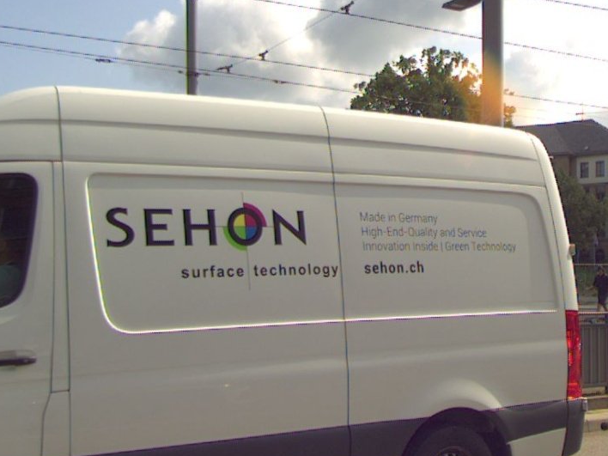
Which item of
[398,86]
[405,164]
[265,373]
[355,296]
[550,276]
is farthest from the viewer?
[398,86]

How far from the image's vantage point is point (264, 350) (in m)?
4.58

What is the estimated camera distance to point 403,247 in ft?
16.9

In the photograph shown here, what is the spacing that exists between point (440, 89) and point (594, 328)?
66.4 m

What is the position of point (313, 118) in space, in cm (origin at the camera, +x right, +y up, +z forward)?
(6, 61, 497)

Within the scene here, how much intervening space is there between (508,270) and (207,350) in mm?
2096

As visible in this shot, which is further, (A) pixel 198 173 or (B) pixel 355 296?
(A) pixel 198 173

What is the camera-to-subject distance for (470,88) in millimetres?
75121

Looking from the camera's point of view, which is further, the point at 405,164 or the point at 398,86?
the point at 398,86

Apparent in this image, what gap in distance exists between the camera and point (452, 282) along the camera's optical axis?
5224 millimetres

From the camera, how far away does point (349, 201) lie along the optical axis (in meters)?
4.96

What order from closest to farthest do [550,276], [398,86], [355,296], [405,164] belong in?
1. [355,296]
2. [405,164]
3. [550,276]
4. [398,86]

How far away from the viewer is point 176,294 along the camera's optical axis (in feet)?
14.7

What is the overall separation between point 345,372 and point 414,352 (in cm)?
49

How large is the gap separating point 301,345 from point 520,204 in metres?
1.89

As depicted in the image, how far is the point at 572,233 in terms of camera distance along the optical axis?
18.9ft

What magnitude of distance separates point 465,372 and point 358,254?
1.01m

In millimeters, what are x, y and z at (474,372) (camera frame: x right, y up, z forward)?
(1061, -864, 5183)

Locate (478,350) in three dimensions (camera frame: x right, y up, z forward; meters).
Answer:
(1.09, -0.74, 5.20)

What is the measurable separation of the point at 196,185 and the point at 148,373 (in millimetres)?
1273

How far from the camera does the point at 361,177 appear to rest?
16.7 ft

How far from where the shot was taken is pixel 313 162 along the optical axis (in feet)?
16.2

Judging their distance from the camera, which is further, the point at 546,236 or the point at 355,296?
the point at 546,236
